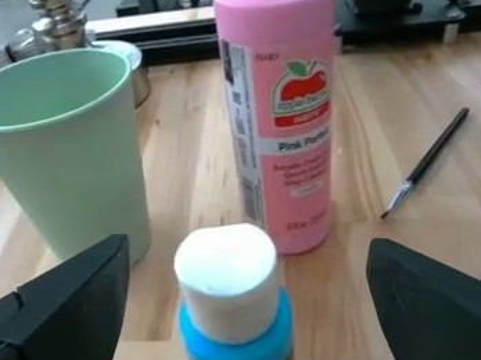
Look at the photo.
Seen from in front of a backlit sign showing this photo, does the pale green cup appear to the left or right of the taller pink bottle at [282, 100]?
Left.
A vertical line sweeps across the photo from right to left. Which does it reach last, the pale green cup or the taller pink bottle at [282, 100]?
The pale green cup.
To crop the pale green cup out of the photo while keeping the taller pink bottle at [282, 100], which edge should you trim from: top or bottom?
Bottom.
